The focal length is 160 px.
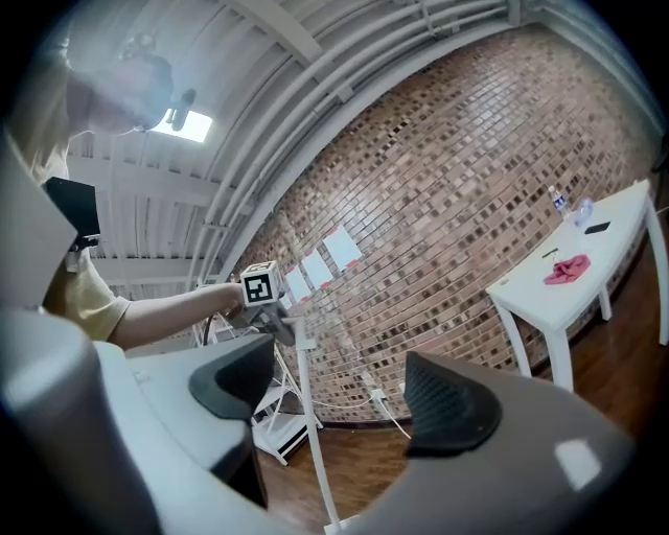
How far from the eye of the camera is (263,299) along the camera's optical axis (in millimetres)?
289

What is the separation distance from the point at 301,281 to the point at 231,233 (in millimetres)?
1581

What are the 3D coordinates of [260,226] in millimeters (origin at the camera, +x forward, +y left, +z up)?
(1734, 873, 408)

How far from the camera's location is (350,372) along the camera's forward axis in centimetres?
110.6

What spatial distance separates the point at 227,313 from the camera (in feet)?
0.97

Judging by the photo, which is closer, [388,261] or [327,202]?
[388,261]

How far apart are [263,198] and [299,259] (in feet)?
3.15

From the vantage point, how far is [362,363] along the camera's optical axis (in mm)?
1058

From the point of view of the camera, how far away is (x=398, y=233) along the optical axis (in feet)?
3.11

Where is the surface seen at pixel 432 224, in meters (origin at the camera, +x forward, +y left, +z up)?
(0.841, -0.574, 0.218)

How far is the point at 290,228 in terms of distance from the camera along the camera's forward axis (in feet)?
4.79

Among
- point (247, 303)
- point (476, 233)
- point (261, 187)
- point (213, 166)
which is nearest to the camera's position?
point (247, 303)

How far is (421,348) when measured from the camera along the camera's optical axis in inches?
33.44

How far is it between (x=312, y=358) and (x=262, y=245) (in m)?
1.30

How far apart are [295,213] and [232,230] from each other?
131.7cm

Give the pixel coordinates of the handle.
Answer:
(310, 429)

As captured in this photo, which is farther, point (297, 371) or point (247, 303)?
point (297, 371)

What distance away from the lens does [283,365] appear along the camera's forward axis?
146.0cm
